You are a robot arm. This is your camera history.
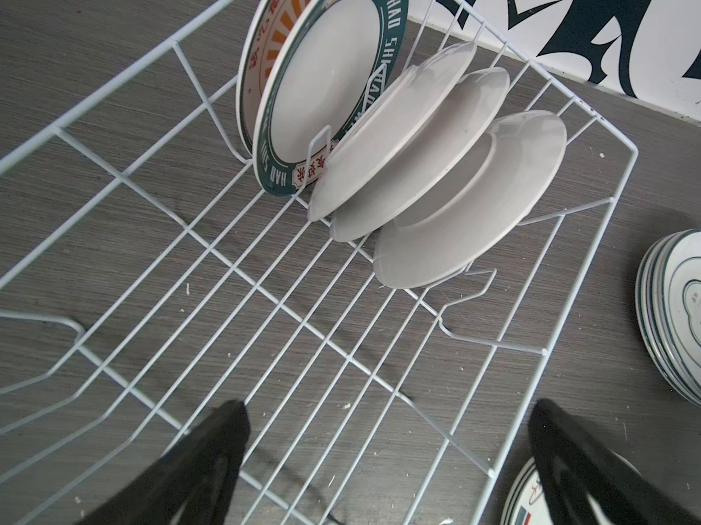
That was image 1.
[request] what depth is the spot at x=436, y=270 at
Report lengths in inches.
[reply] 7.2 inches.
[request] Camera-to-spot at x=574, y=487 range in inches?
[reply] 2.3 inches.
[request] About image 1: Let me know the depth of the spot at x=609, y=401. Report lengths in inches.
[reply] 12.1 inches.
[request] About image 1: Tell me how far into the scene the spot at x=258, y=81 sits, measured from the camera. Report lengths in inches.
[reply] 7.2 inches.
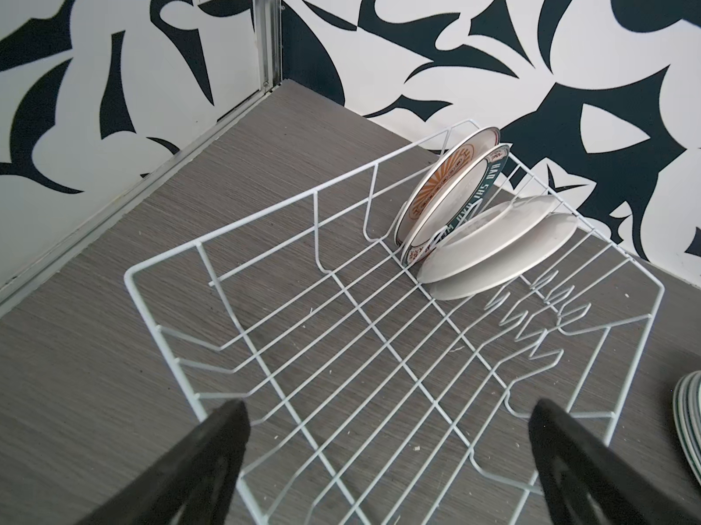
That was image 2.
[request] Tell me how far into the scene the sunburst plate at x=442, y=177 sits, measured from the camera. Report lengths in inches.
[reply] 12.0 inches.
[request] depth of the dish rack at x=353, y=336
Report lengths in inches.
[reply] 13.7 inches.
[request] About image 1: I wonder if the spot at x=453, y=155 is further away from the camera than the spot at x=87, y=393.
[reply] No.
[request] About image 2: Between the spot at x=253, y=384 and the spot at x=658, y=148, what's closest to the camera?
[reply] The spot at x=253, y=384.
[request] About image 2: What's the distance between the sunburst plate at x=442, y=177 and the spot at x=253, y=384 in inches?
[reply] 11.0 inches.
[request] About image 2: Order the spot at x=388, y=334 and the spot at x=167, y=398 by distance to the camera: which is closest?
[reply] The spot at x=167, y=398.
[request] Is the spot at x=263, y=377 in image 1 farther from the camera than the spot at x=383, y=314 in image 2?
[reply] No.
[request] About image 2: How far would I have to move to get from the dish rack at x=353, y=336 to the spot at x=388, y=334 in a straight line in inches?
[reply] 1.7 inches.
